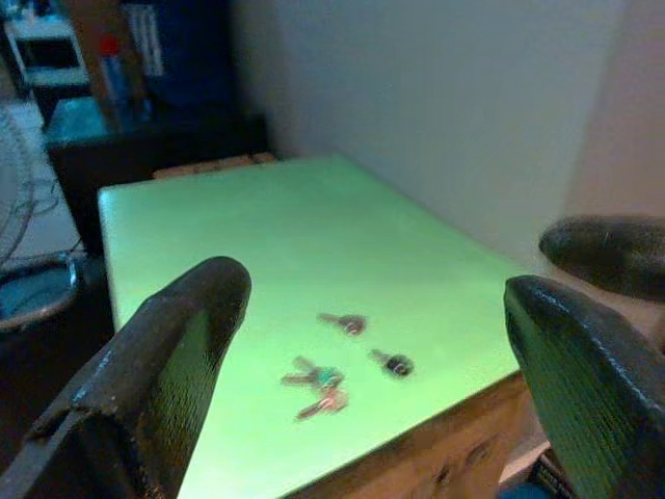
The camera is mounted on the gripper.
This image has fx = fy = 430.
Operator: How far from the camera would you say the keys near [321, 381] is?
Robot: 38.9 centimeters
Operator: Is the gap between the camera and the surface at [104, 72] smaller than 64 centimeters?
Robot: no
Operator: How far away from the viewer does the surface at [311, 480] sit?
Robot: 31.4 centimeters
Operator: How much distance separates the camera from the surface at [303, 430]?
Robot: 34.7 centimeters
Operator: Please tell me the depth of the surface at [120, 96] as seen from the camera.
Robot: 124.5 centimeters
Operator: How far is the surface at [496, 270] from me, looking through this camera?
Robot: 54.3 centimeters
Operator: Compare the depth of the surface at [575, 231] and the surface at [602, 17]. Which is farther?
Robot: the surface at [602, 17]
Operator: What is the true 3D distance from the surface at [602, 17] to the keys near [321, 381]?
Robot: 41.9 centimeters
